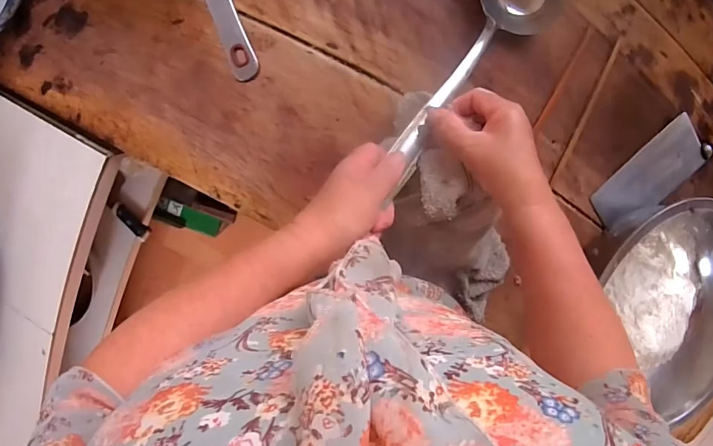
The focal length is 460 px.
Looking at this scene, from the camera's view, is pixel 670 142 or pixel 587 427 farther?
pixel 670 142

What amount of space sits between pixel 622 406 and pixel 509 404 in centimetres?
16.5

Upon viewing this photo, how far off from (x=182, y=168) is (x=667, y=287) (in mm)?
577

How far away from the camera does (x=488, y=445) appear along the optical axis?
0.474 feet

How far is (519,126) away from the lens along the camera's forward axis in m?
0.333

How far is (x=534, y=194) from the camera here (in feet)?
1.053

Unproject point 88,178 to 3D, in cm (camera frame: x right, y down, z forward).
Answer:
(-29.8, -5.6, 44.3)

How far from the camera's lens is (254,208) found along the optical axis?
18.74 inches

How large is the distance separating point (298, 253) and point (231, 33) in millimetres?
209

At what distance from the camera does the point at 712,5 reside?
0.421 m

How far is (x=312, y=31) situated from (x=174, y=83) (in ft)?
0.506

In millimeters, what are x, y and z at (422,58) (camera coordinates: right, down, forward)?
(67, -170, 445)

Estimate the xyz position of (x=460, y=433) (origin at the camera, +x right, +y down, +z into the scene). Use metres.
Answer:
(0.038, 0.076, 0.148)

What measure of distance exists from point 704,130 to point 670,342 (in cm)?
28.5

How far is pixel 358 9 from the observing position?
0.432 metres

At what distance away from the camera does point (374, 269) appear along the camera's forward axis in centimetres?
23.7

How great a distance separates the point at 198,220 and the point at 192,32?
0.658 metres

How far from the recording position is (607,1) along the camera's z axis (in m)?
0.429

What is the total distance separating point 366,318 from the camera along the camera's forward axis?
184mm
